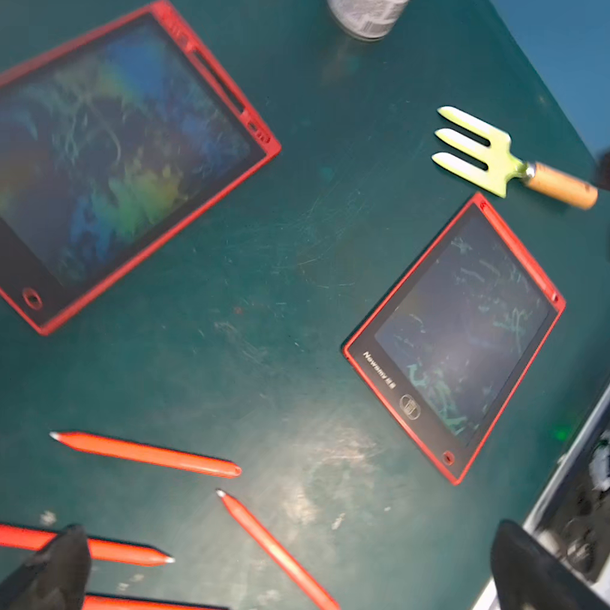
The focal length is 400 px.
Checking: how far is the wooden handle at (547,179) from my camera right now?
~419mm
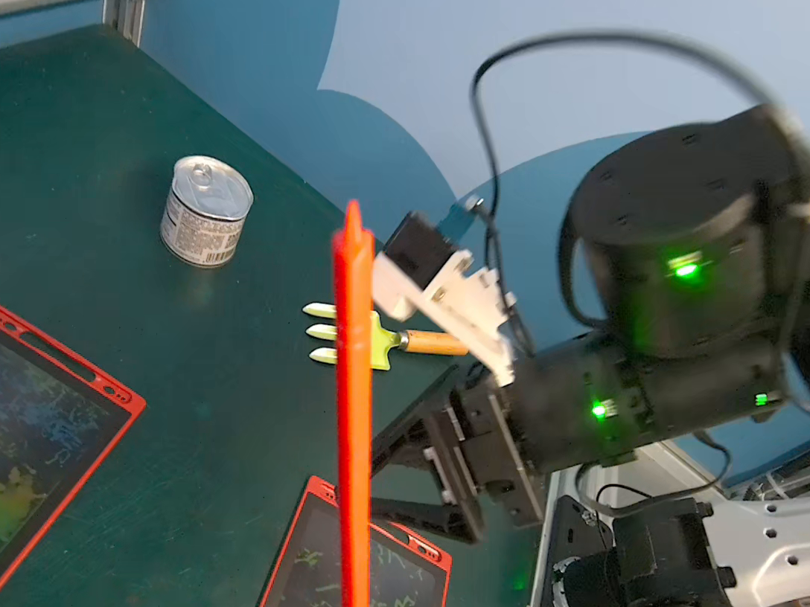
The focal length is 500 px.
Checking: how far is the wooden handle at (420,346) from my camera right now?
~541mm
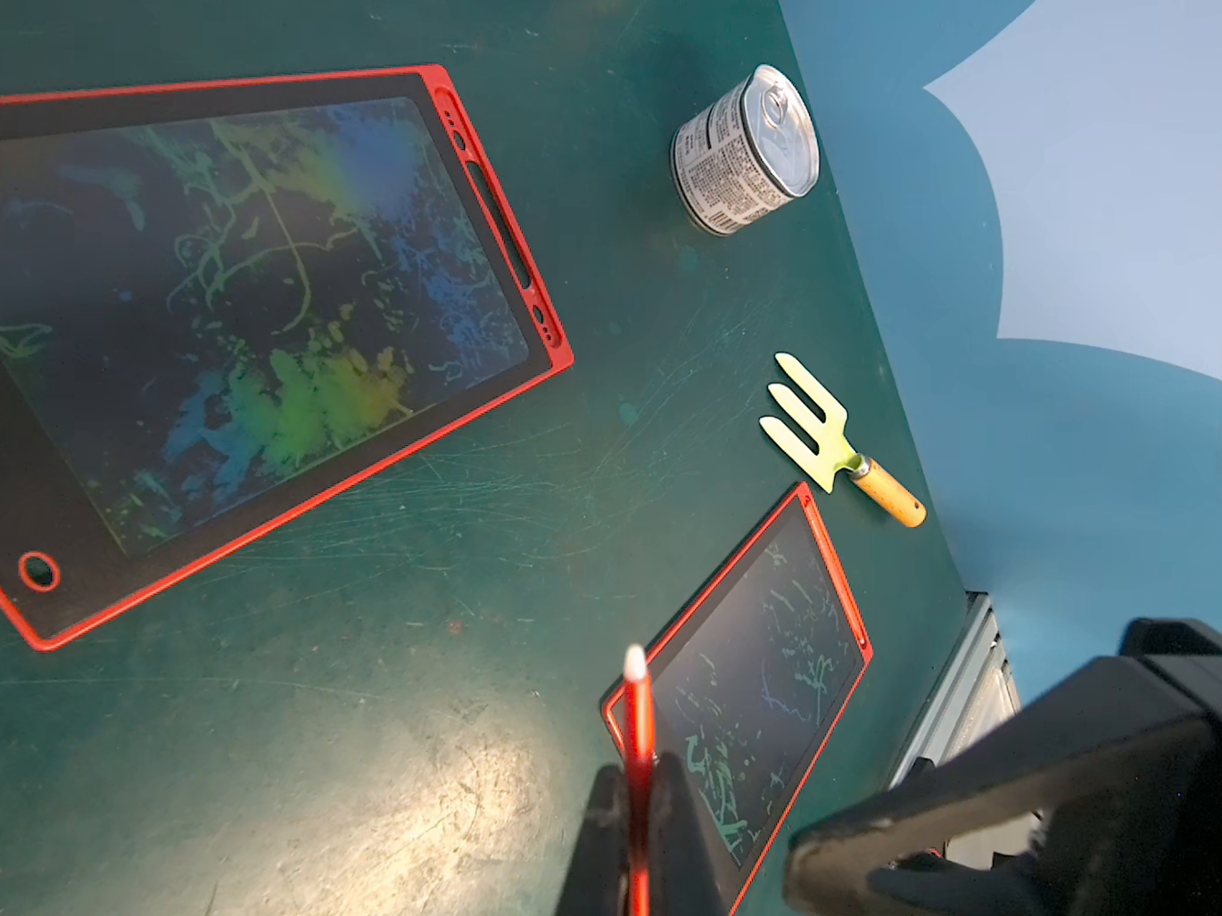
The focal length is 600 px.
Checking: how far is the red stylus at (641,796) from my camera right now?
~86mm
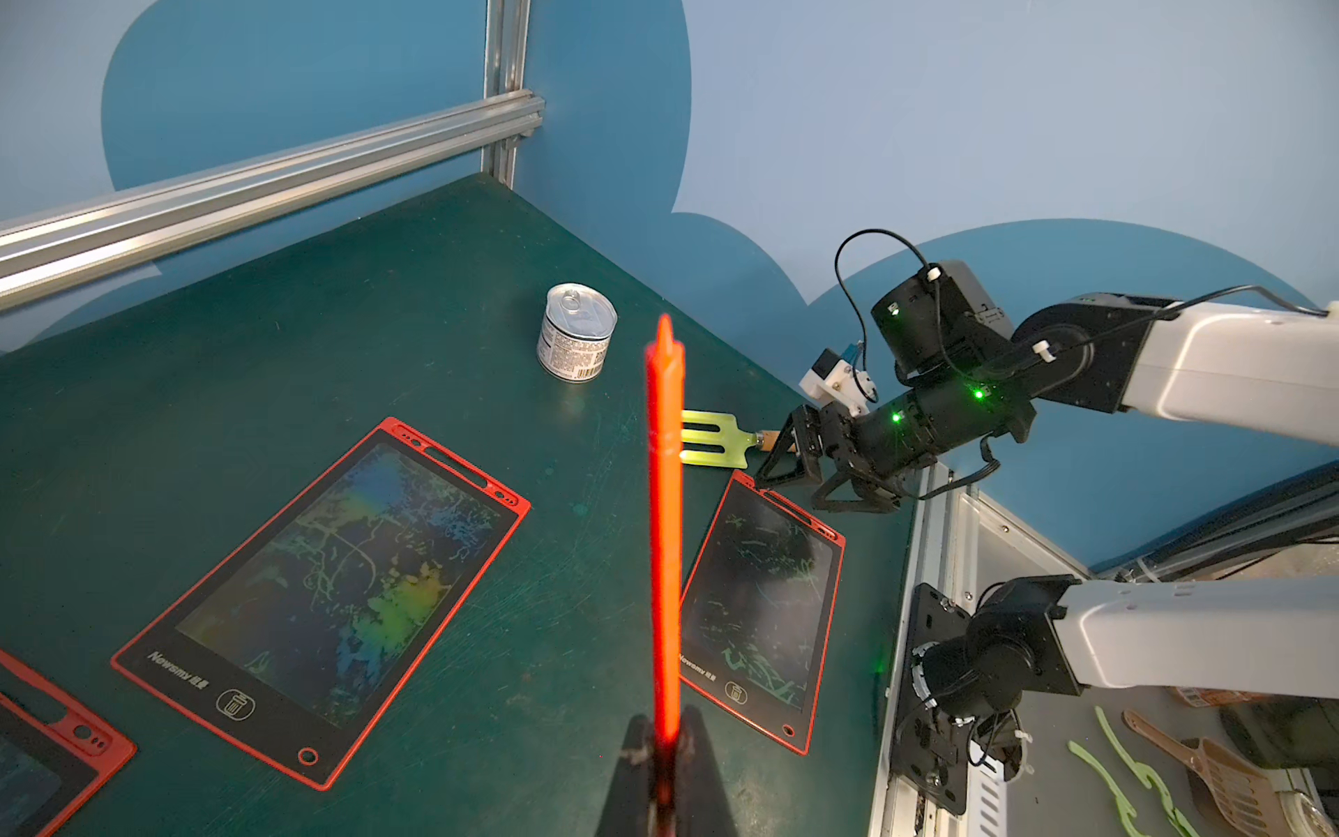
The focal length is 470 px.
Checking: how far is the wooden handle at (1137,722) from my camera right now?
~520mm
